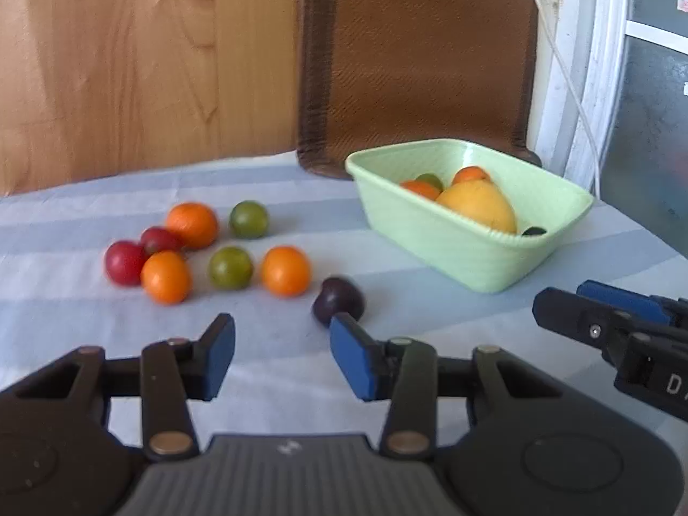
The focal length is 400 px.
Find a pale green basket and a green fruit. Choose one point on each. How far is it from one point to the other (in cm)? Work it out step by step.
Pale green basket: pixel (486, 259), depth ≈ 22.4 cm
Green fruit: pixel (229, 268), depth ≈ 23.6 cm
Gap in the image plane ≈ 15.6 cm
Depth gap = 23.6 - 22.4 = 1.2 cm
Total distance = √(gap in the image plane² + depth gap²) = √(15.6² + 1.2²) = 15.6 cm
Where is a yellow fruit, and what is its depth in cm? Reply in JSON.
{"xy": [477, 200], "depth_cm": 23.8}
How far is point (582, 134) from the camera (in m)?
0.50
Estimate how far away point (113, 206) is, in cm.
35.6
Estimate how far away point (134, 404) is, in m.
0.17
